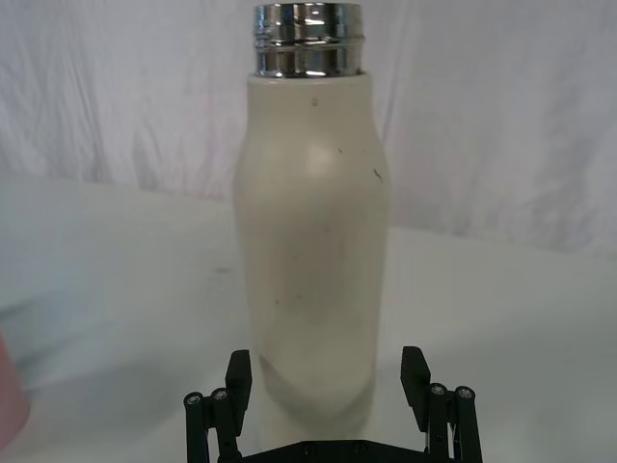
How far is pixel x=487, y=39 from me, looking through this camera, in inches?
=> approximately 16.3 inches
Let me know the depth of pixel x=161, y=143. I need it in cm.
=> approximately 63.7 centimetres
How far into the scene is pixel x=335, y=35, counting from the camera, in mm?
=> approximately 132 millimetres
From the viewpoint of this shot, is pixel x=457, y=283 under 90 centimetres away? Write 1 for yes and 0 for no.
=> 1
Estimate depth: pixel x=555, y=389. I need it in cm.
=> approximately 25.7 centimetres
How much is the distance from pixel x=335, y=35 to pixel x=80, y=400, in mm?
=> approximately 278 millimetres
